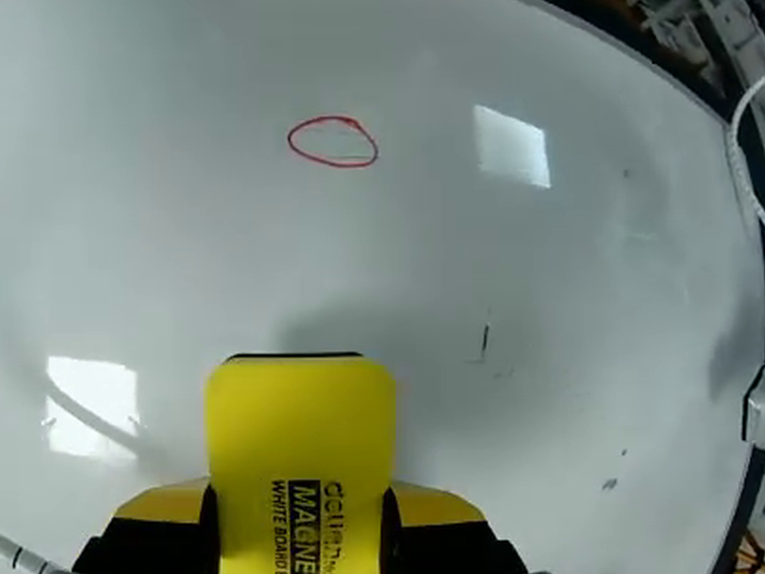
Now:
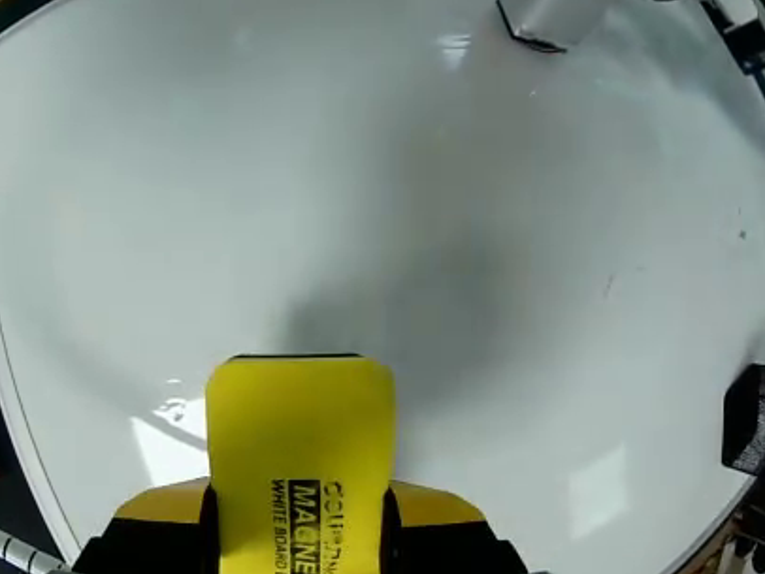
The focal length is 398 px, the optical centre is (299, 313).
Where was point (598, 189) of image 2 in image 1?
hidden
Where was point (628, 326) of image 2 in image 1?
hidden
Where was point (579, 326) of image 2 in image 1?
hidden
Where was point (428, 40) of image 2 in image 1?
[146, 133]
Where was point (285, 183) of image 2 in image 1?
out of view
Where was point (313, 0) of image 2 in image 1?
[72, 67]
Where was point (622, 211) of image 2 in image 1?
hidden
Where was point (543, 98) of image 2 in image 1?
[266, 238]
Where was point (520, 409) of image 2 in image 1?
hidden
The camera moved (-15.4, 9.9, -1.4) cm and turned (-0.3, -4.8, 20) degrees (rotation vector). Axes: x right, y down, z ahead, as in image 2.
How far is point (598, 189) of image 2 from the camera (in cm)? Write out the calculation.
In image 1: hidden, so can't triangulate
Estimated depth ≈ 17.4 cm
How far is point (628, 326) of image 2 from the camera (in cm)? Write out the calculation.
In image 1: hidden, so can't triangulate
Estimated depth ≈ 17.2 cm
